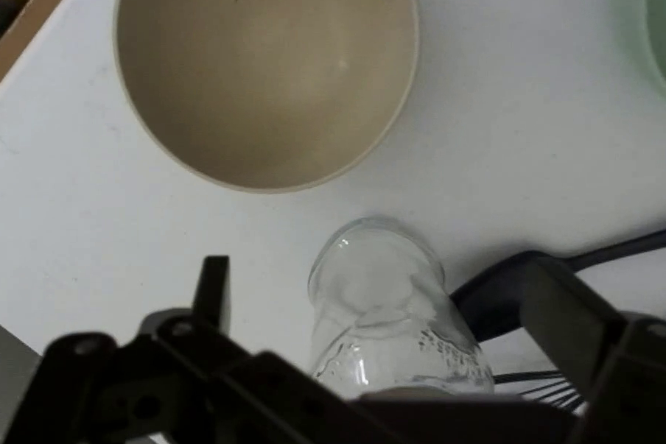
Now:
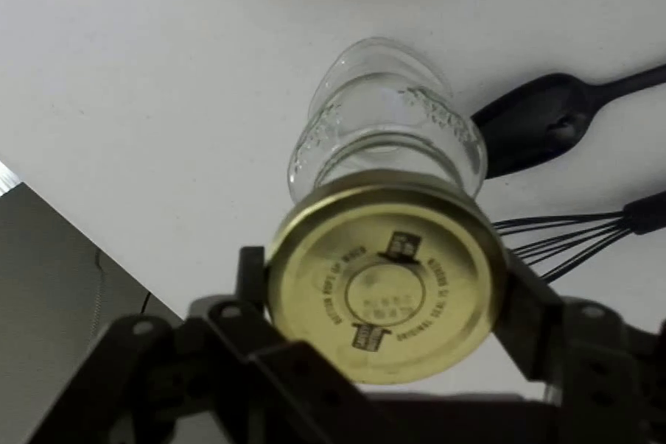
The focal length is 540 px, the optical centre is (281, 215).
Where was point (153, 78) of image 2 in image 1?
[149, 251]
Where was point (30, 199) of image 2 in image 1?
hidden
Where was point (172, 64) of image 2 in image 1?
[167, 239]
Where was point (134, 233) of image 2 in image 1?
hidden
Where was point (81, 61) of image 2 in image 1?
[76, 236]
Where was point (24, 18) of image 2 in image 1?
[19, 198]
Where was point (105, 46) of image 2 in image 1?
[101, 223]
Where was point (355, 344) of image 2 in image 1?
out of view
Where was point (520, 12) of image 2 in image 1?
[495, 197]
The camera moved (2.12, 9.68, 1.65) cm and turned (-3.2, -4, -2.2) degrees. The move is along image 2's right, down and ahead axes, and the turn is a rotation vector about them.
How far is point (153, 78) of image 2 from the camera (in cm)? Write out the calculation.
Same point in image 1: (149, 251)
Lens distortion: small
With the camera's turn undone = (149, 251) rotated by (3.2, 4, 2.2) degrees = (188, 216)
Parallax in y = 216 − 78 = 138 px
Pixels from centre = 216 − 215 = 1 px
Depth = (focal length × move down − pixels from centre × move ahead) ÷ parallax = (540 × 9.68 − 1 × 1.65) ÷ 138 = (5227.2 − 1.65) ÷ 138 = 5225.55 ÷ 138 = 37.9 cm
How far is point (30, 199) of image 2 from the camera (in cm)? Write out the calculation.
Same point in image 1: hidden, so can't triangulate
Estimated depth ≈ 91.1 cm
